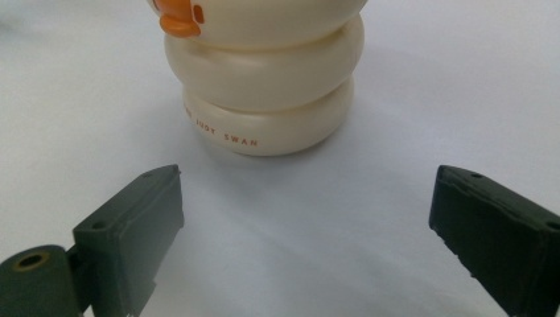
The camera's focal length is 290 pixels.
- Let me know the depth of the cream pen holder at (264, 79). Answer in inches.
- Estimated at 4.6 inches.
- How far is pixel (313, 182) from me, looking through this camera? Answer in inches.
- Somewhere near 6.0 inches.
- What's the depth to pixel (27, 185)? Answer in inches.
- I'd say 6.1 inches.
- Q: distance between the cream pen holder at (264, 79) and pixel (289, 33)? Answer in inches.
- About 0.8 inches, straight-line.
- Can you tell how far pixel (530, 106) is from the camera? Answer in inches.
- Looks like 7.3 inches.
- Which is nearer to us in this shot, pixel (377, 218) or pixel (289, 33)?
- Looks like pixel (289, 33).
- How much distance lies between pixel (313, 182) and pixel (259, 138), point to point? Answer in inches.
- Best guess: 1.5 inches.
